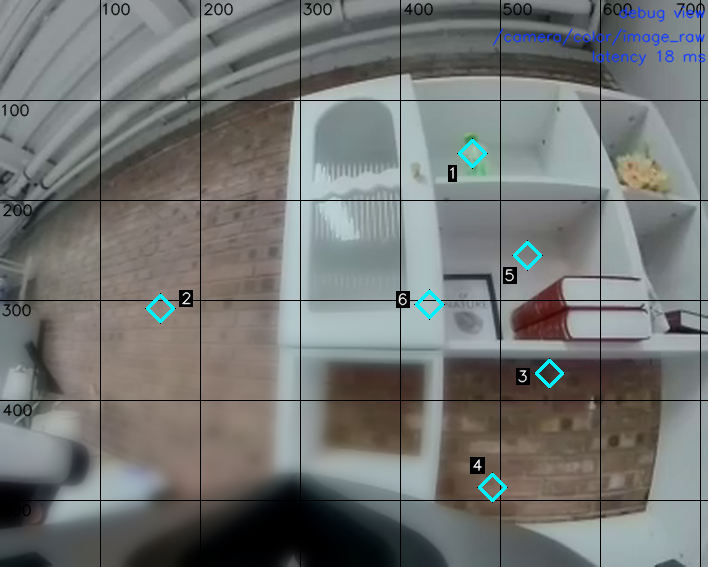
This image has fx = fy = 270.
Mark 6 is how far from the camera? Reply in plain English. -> The distance between the lens and mark 6 is 46.2cm.
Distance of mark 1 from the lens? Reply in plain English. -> Relative to the camera, mark 1 sits at a depth of 64.8cm.
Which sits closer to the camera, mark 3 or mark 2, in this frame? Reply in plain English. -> Of mark 3 and mark 2, the one in front from the camera's view is mark 3.
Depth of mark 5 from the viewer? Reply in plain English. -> From where the picture was taken, mark 5 is about 70.0cm away.
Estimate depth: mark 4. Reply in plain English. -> The distance between the lens and mark 4 is 58.8cm.
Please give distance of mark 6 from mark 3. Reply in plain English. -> The distance separating mark 6 and mark 3 is roughly 48.7cm.
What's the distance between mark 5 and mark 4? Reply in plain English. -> Measured in 3D, the distance from mark 5 to mark 4 is 61.5cm.
